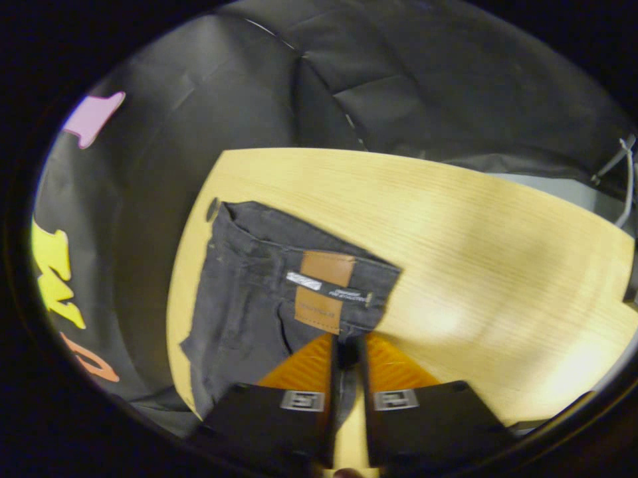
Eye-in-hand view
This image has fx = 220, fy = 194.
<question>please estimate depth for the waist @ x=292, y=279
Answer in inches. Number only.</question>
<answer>7.0</answer>
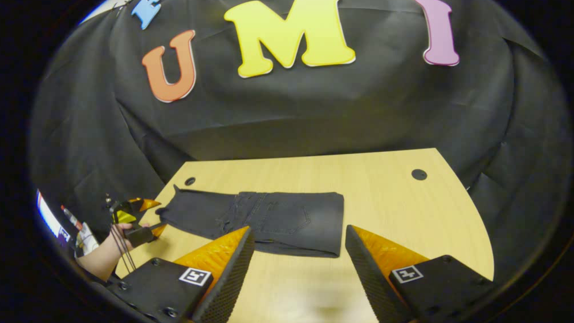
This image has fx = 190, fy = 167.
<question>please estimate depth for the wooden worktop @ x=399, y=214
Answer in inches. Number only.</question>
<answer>15.0</answer>
